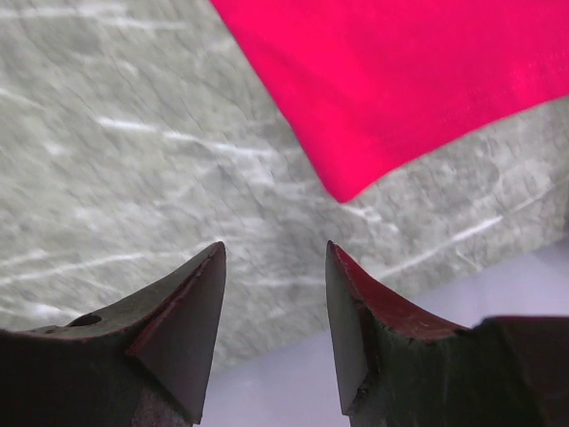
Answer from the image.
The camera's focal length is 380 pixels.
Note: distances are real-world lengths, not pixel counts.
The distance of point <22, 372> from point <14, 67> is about 15.8cm.
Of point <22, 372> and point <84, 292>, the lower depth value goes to point <22, 372>.
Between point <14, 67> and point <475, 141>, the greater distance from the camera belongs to point <475, 141>.
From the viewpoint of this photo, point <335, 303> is 11.5cm away.
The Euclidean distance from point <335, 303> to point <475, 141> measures 13.6cm.
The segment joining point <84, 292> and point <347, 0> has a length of 20.9cm.
